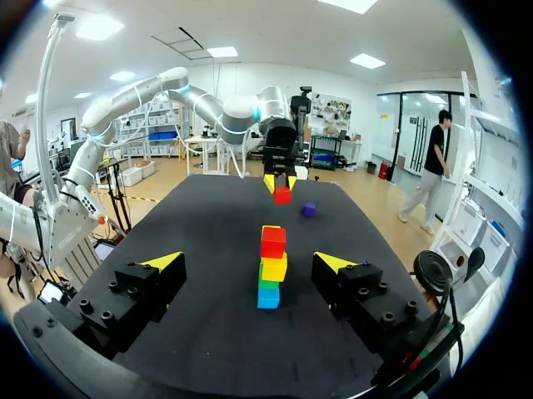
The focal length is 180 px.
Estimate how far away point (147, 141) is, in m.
3.94
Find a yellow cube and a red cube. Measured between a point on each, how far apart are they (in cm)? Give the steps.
Yellow cube: pixel (275, 268), depth ~ 20.8 cm
Red cube: pixel (275, 236), depth ~ 21.6 cm
Gap across the image ~ 4.0 cm
Depth gap = 21.6 - 20.8 = 0.8 cm
Distance = sqrt(gap across the image**2 + depth gap**2) = sqrt(4.0**2 + 0.8**2) = 4.1 cm
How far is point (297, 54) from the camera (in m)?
2.90
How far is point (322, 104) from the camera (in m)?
3.94
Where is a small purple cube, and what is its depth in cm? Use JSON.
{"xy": [310, 208], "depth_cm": 48.3}
